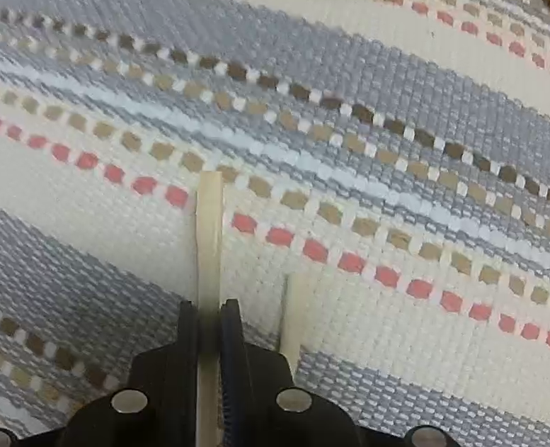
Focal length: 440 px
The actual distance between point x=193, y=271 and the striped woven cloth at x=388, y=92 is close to 10 cm.
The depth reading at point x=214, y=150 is 16 cm.
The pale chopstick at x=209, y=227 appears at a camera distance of 15 cm.
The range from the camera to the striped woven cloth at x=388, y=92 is 17 cm.
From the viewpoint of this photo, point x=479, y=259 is 15 cm away.
